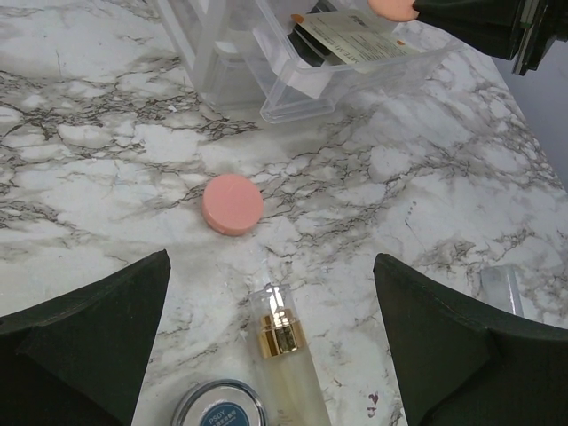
[request] Camera distance of the spot at (538, 318)? Reply in plain English.
[reply] The z-distance from the camera to the spot at (538, 318) is 44.0 cm.
[request] Depth estimate for the spot at (288, 65), please. Reply in plain English.
[reply] In camera coordinates, the spot at (288, 65) has a depth of 25.4 cm.
[request] If I'm looking through this camera, how far away is the spot at (274, 411)? Reply in plain English.
[reply] The scene depth at the spot at (274, 411) is 26.9 cm.
[request] Figure out whether the spot at (237, 32) or the spot at (144, 61) is nearer the camera. Reply in plain English.
[reply] Measured from the camera, the closer of the spot at (144, 61) and the spot at (237, 32) is the spot at (237, 32).
[request] Where along the depth axis is the spot at (517, 128), counting from the camera? Reply in plain English.
[reply] From where the picture was taken, the spot at (517, 128) is about 61.8 cm away.
